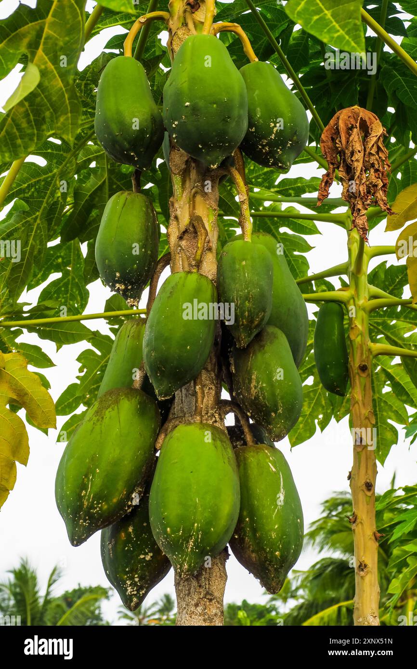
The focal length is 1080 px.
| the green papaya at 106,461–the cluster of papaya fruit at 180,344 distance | 0.17 m |
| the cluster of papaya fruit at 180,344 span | 0.67 m |
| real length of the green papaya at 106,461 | 0.21 m |
